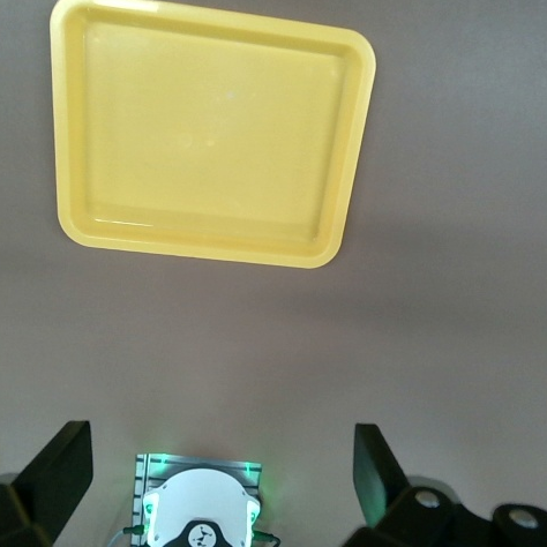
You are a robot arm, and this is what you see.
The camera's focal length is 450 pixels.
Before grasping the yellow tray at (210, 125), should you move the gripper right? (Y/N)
N

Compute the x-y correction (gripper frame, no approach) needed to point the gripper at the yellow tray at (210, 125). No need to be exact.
Move 0.04 m left and 0.19 m up.

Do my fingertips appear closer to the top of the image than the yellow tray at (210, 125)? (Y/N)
N.

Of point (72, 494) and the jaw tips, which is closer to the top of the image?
The jaw tips are closer to the top edge than point (72, 494).

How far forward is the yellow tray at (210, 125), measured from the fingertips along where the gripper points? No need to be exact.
Estimated 0.37 m.

